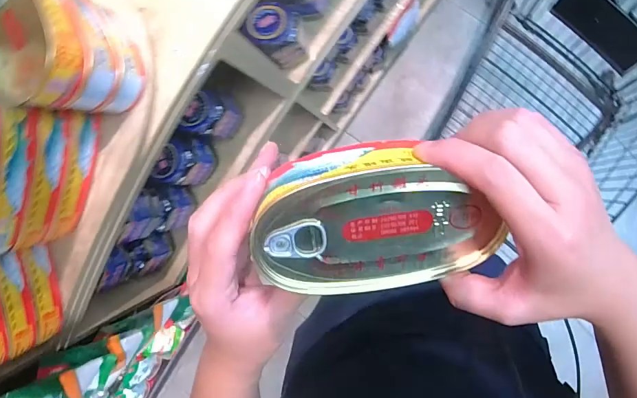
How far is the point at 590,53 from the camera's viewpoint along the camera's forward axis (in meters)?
0.793

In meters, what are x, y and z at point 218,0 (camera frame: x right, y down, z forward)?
(-0.087, -0.188, 0.354)

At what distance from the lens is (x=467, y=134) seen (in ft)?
0.654

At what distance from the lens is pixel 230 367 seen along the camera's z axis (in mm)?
279

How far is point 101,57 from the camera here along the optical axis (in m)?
0.284

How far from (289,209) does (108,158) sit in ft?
0.792

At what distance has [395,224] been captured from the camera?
224 mm

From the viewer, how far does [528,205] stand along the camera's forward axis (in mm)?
172

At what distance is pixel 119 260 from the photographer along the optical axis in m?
0.540

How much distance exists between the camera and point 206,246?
23.4 cm

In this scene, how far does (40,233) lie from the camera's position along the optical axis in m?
0.319

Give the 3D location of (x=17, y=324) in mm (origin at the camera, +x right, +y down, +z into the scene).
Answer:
(-290, 108, 317)

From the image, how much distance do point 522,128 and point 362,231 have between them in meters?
0.099

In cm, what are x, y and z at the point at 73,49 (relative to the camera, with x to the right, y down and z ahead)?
(-16.8, -11.6, 25.3)
